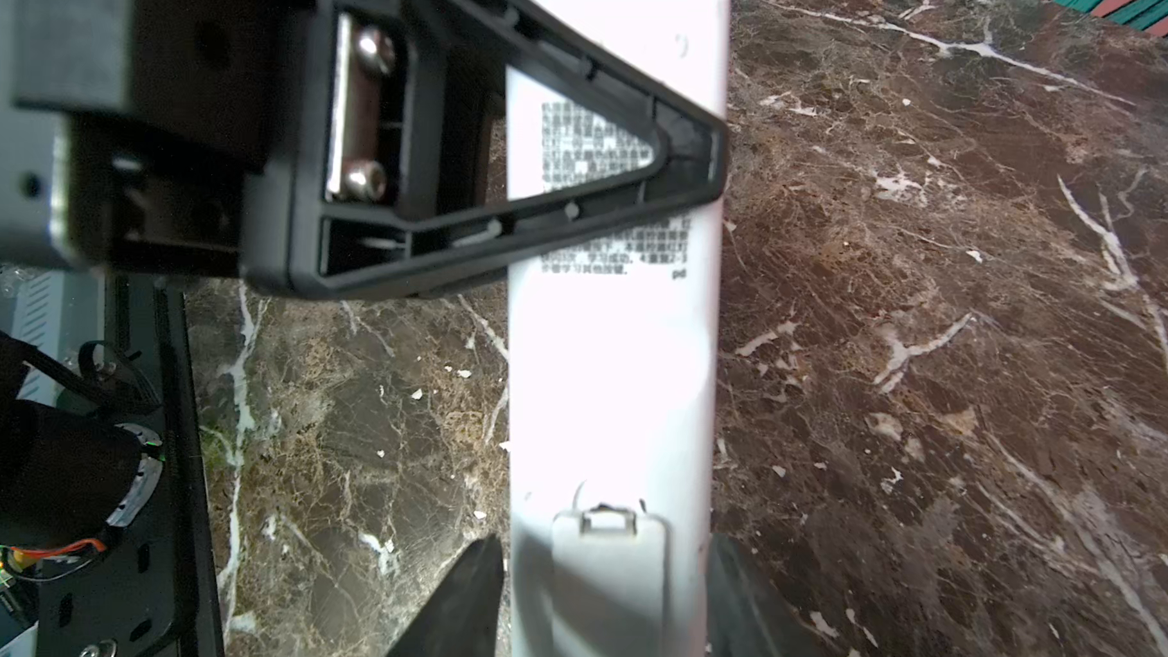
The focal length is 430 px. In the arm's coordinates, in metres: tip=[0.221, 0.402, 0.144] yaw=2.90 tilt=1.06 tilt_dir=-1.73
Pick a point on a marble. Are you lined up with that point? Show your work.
Marble: pixel (967, 485)
Where the gripper would land if lowered vertically: (595, 562)
Gap right in the picture ≈ 0.157 m
Gap up in the picture ≈ 0.040 m
Picture right, in the arm's axes = (cos(yaw), sin(yaw)) = (cos(2.90), sin(2.90)) = (-0.971, 0.239)
Picture up, in the arm's axes = (-sin(yaw), cos(yaw)) = (-0.239, -0.971)
Move = gap right × picture right + gap up × picture up = 0.157 × (-0.971, 0.239) + 0.040 × (-0.239, -0.971) = (-0.162, -0.001) m
Goal = tip + move = (0.221, 0.402) + (-0.162, -0.001) = (0.059, 0.401) m
Length of the move = √((-0.162)² + (-0.001)²) = 0.162 m
Lined up (within 0.02 m)? 0.162 ≥ 0.02, so no
